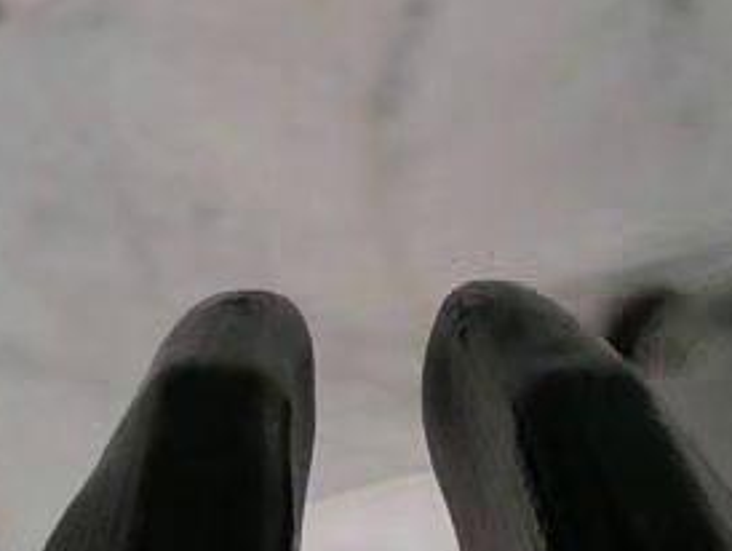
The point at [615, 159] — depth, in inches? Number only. 26.3
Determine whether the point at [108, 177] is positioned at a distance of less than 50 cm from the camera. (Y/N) N
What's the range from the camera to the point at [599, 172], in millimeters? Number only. 669
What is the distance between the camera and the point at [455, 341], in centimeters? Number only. 9.8
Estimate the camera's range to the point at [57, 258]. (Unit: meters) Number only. 0.769
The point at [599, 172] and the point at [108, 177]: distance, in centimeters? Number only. 33.7
